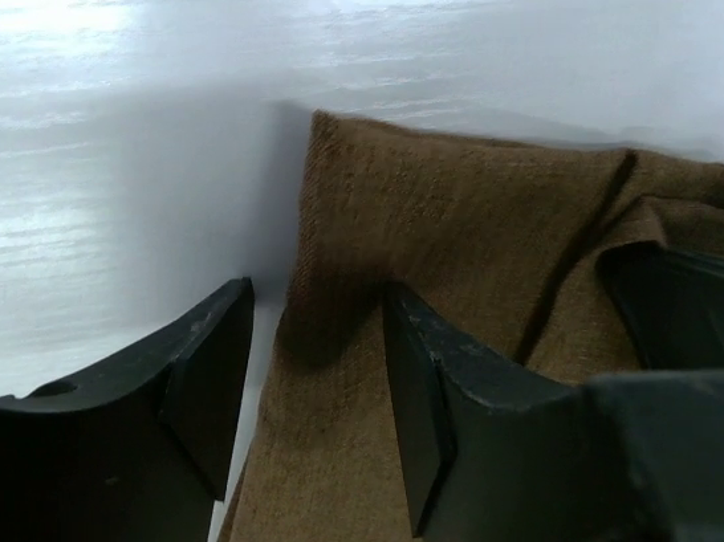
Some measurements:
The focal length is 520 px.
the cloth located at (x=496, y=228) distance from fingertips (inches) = 2.2
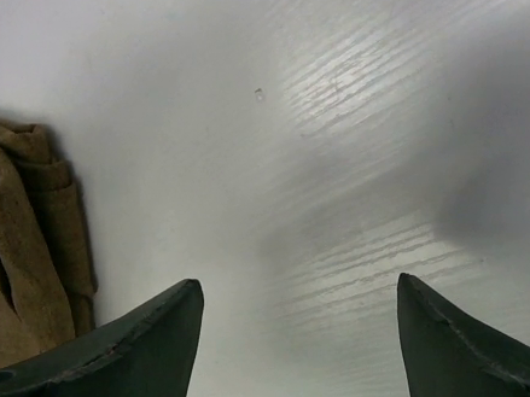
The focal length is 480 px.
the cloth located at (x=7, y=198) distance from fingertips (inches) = 5.7
